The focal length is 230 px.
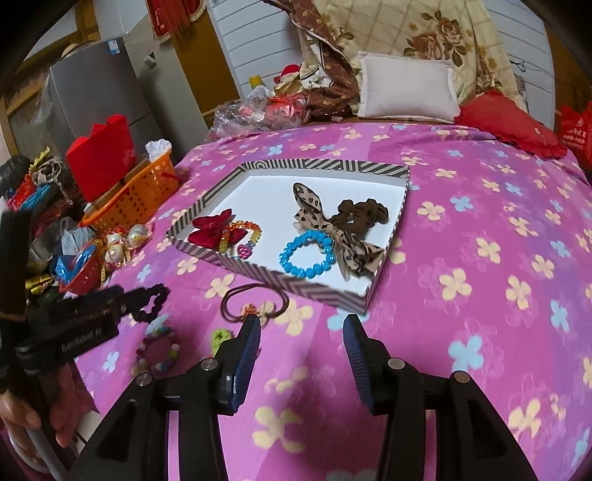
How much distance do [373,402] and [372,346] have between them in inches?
1.07

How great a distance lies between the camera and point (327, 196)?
0.337 meters

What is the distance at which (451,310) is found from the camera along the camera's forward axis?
175 mm

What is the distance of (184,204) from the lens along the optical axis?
48.6cm

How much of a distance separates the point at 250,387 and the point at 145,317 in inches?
7.43

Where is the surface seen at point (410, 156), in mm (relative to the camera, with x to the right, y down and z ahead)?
(224, -213, 380)

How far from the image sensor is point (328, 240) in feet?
0.810

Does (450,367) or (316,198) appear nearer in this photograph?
(450,367)

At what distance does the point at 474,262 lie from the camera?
0.198 m

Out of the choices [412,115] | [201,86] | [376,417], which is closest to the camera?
[376,417]

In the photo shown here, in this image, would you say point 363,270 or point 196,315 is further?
point 196,315

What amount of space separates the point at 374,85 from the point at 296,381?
99.5cm

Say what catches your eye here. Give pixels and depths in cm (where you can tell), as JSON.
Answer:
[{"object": "black bead bracelet", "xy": [153, 303]}, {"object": "multicolour bead bracelet", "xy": [157, 351]}, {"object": "striped-rim white tray", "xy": [322, 164], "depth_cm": 35.8}, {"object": "orange bead bracelet", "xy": [246, 231]}, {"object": "red bow", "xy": [212, 231], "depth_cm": 31.2}, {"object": "brown cord necklace", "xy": [253, 299]}]

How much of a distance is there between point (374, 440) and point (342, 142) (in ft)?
1.849

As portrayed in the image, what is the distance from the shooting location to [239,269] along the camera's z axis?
10.19 inches

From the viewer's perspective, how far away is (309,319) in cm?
21.3

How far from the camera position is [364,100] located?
70.7 centimetres

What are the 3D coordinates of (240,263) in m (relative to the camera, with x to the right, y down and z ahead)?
(-0.062, 0.000, 0.241)
